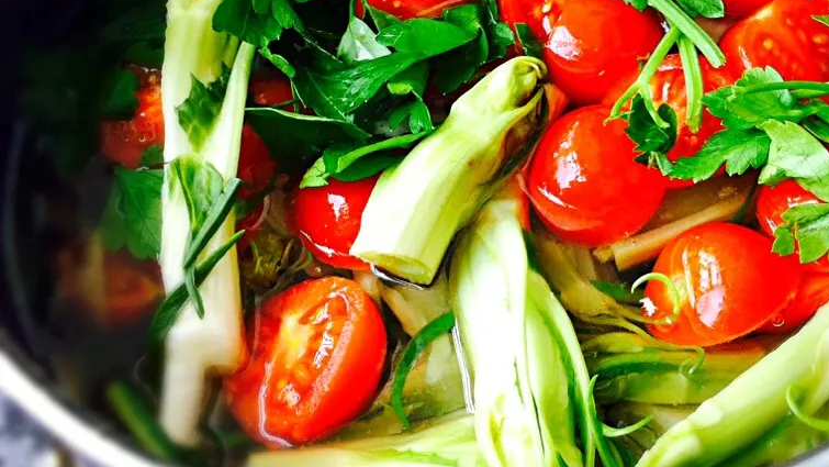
<question>How broad is the halved cherry tomato at (310, 363)?
1: 2.6 cm
2: 1.3 cm</question>
<answer>1</answer>
